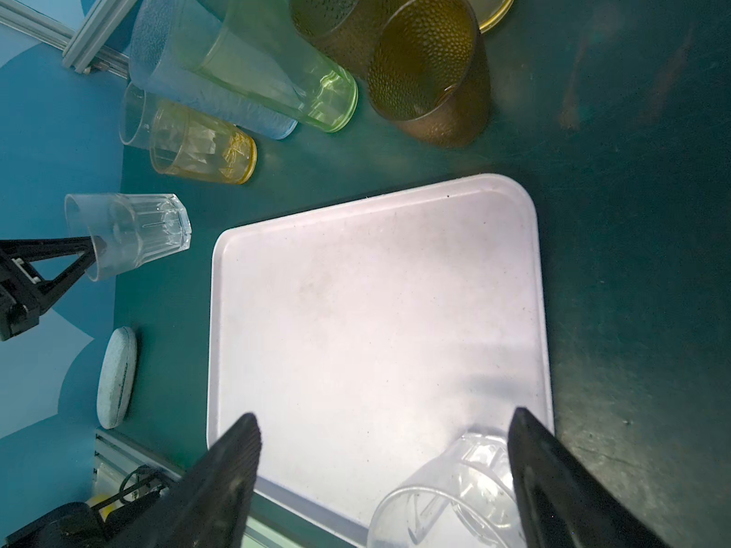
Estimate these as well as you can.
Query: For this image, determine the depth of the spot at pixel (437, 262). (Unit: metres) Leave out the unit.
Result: 0.244
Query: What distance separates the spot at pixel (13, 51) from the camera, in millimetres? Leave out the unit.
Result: 560
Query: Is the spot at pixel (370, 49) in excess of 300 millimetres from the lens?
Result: no
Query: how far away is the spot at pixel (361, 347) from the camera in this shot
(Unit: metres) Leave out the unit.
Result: 0.285
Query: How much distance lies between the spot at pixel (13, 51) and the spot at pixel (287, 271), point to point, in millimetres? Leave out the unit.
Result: 703
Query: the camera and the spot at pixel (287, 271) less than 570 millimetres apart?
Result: yes
